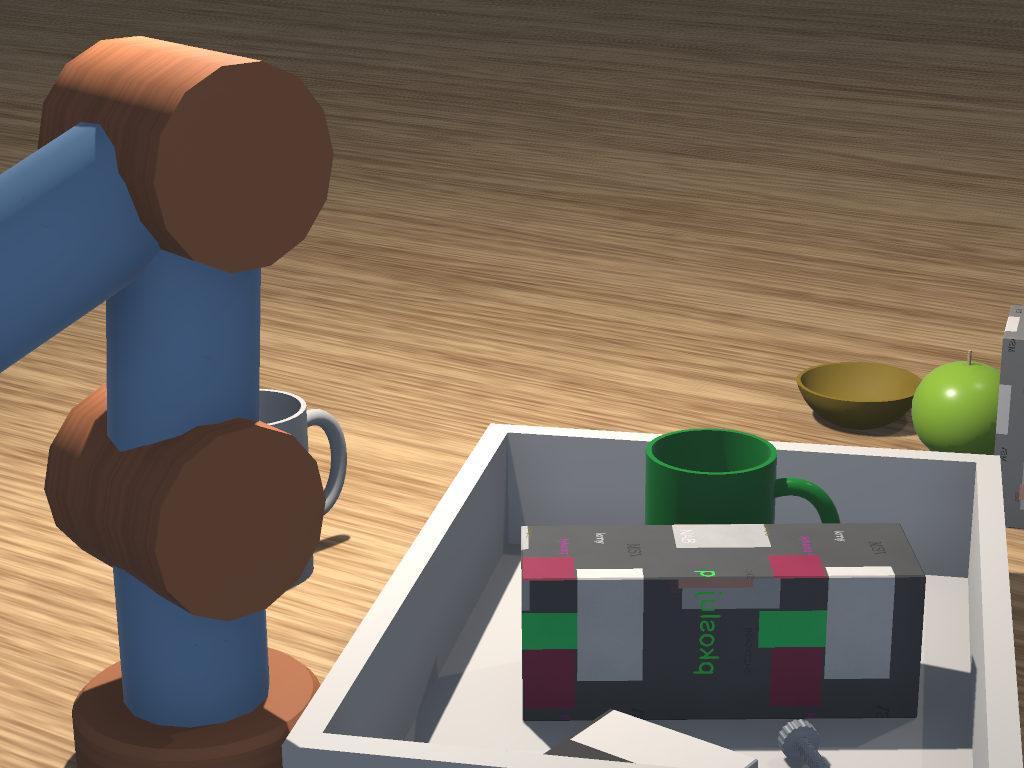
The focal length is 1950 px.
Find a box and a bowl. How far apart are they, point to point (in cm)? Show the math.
Box: at (720, 621), depth ≈ 95.6 cm
Bowl: at (861, 388), depth ≈ 142.6 cm
Difference across the image ≈ 19.1 cm
Depth difference = 142.6 - 95.6 = 47.0 cm
Straight-line distance = sqrt(difference across the image^2 + depth difference^2) = sqrt(19.1^2 + 47.0^2) = 50.7 cm
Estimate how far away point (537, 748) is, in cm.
94.8
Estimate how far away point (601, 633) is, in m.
0.96
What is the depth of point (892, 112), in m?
2.50
